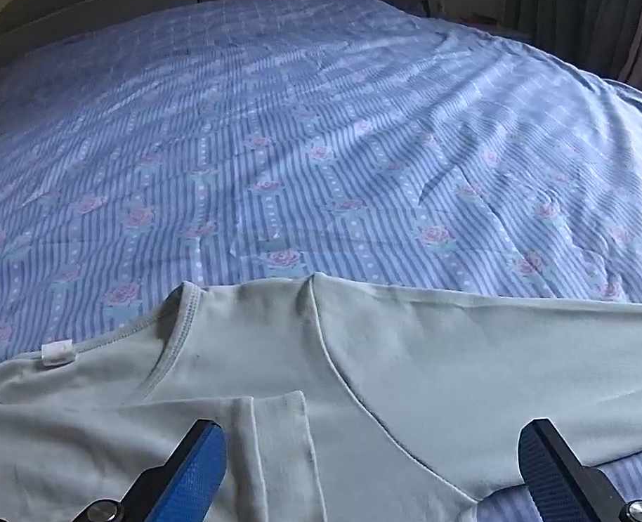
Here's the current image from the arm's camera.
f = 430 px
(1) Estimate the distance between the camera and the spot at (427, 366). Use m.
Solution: 0.209 m.
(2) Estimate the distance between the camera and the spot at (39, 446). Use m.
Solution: 0.172 m.
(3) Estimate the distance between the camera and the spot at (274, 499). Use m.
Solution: 0.153 m.
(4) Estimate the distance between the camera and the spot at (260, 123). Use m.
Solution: 0.429 m.
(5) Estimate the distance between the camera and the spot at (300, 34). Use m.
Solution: 0.977 m.
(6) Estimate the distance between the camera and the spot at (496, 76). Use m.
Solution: 0.630 m.
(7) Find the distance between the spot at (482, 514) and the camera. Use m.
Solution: 0.152 m.
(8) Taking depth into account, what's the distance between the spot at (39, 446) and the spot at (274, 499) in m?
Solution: 0.129 m.
